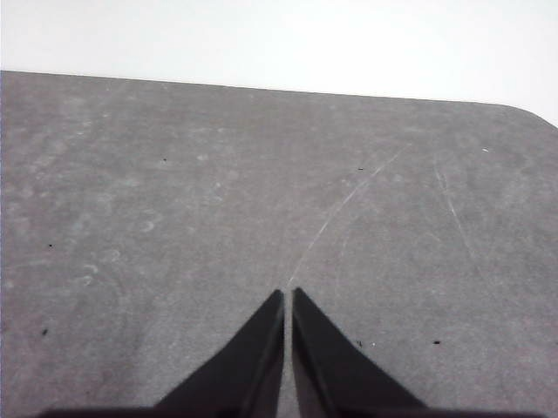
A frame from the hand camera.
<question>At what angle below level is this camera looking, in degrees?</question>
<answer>34</answer>
